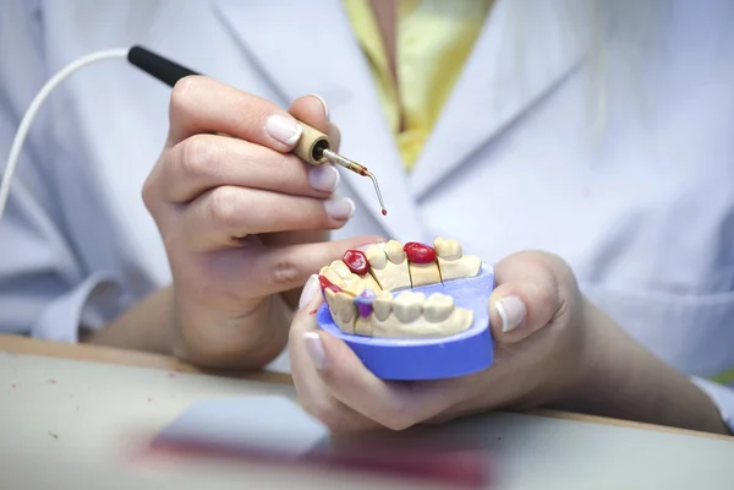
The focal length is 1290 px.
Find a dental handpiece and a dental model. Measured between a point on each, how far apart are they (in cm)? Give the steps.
Dental handpiece: at (303, 147), depth ≈ 56.5 cm
Dental model: at (411, 309), depth ≈ 48.1 cm
Gap across the image ≈ 8.0 cm
Depth gap = 56.5 - 48.1 = 8.4 cm
Distance = √(gap across the image² + depth gap²) = √(8.0² + 8.4²) = 11.6 cm
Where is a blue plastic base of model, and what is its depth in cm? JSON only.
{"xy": [430, 349], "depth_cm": 47.7}
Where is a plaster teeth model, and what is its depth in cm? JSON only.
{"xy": [395, 292], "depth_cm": 52.9}
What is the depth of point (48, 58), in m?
0.79
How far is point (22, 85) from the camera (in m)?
0.79
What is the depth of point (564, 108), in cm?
74.2
